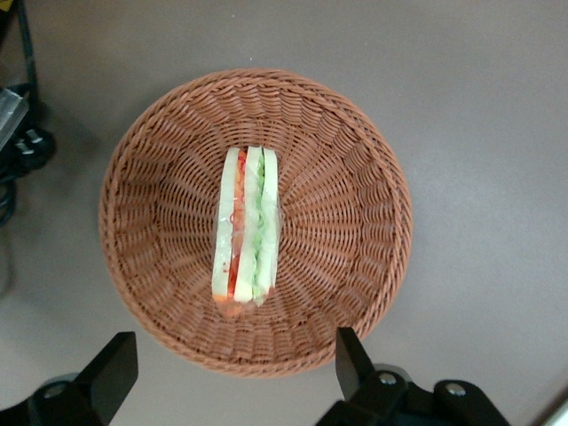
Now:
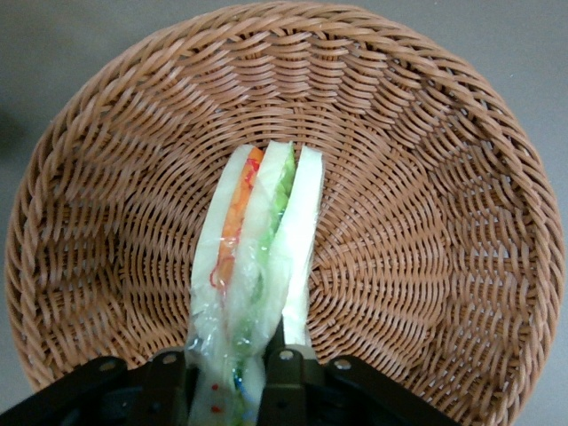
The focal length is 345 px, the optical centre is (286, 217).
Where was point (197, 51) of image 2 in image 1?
[196, 97]
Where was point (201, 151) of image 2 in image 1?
[202, 151]
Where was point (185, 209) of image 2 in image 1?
[194, 185]
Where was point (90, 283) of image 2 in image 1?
[141, 230]
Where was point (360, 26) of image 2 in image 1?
[283, 79]
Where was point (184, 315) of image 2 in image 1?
[196, 250]
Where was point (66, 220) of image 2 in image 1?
[128, 192]
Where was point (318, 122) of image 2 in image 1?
[272, 131]
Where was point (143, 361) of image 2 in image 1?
[172, 278]
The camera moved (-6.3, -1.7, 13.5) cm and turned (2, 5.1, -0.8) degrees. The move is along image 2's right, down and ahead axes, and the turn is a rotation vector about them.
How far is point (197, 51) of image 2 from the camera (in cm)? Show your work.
Match in image 1: (196, 97)
Lens distortion: small
Without the rotation = (196, 97) rotated by (-2, -5.1, 0.8) degrees = (165, 106)
Disparity in y = 106 - 51 = 55 px
Pixels from centre = 106 - 217 = -111 px
Depth = (focal length × move down - pixels from centre × move ahead) / disparity = (345 × (-1.7) - (-111) × 13.5) / 55 = (-586.5 - (-1498.5)) / 55 = 912 / 55 = 16.6 cm
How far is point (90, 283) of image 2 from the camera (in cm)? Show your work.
Match in image 1: (141, 230)
Lens distortion: small
Without the rotation = (141, 230) rotated by (-2, -5.1, 0.8) degrees = (103, 241)
Disparity in y = 241 - 283 = -42 px
Pixels from centre = 241 - 217 = 24 px
Depth = (focal length × move down - pixels from centre × move ahead) / disparity = (345 × (-1.7) - 24 × 13.5) / (-42) = (-586.5 - 324) / (-42) = -910.5 / (-42) = 21.7 cm
